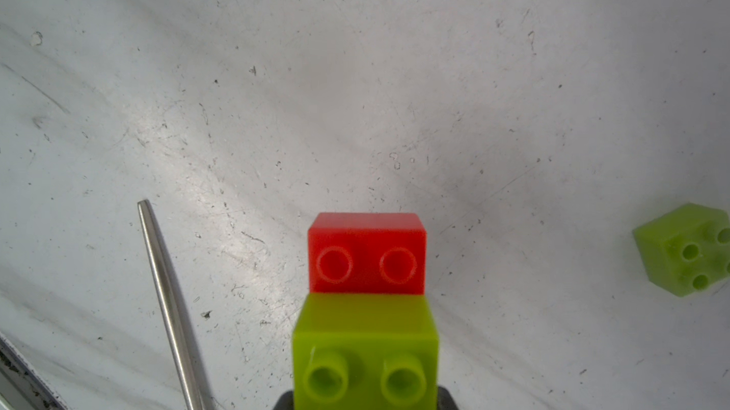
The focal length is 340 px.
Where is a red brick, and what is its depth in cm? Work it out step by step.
Location: (367, 253)
Opposite edges: (308, 253), (425, 254)
Span in the image = √((425 - 308)² + (254 - 253)²) = 117 px
Actual span ≈ 3.2 cm
Distance = focal length · actual span / span in the image = 340 · 3.2 / 117 = 9.3 cm
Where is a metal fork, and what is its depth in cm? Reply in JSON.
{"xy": [173, 321], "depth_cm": 19.6}
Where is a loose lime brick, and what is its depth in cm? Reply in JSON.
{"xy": [689, 247], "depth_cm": 16.5}
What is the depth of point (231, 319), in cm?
20.2
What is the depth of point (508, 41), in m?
0.166
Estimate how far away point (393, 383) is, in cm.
7.8
